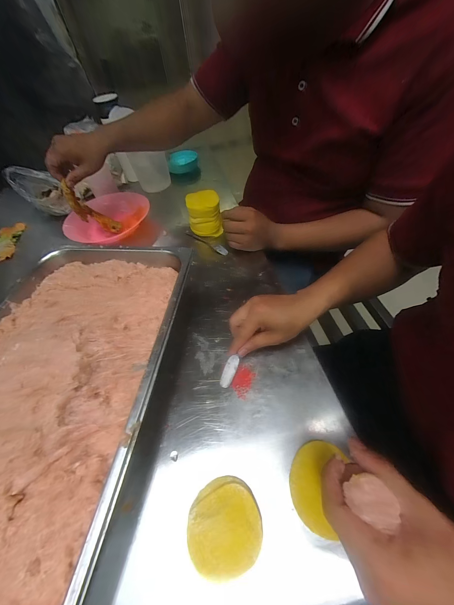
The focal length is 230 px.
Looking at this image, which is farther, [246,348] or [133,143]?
[133,143]

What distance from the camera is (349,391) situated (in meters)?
0.43

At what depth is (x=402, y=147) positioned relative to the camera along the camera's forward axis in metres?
0.37

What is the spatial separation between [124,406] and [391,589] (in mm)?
307

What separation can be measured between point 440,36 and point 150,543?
768mm

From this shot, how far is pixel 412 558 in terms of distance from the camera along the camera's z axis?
150 millimetres

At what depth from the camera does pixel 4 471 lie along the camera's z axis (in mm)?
245

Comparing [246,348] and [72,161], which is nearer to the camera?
[246,348]

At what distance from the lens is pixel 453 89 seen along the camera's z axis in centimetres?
31.2

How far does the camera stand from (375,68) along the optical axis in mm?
331

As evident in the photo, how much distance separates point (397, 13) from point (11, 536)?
2.536 feet

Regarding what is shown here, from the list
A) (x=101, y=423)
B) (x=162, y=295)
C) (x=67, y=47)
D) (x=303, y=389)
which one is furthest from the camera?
(x=67, y=47)

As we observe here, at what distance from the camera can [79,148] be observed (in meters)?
0.46

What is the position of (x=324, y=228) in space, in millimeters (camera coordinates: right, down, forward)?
(206, -155, 485)

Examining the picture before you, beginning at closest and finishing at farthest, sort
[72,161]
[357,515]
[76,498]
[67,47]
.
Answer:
[357,515]
[76,498]
[72,161]
[67,47]

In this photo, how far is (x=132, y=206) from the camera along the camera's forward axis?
2.119 feet

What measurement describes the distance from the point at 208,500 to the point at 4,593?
0.607ft

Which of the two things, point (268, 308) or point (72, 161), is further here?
point (72, 161)

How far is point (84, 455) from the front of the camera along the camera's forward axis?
0.28 meters

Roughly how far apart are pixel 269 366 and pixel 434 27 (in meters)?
0.51

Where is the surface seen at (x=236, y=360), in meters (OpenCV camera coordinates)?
(0.015, 0.088, 0.349)

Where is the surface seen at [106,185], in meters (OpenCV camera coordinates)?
(-0.358, -0.350, 0.683)

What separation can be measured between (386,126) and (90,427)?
623 millimetres
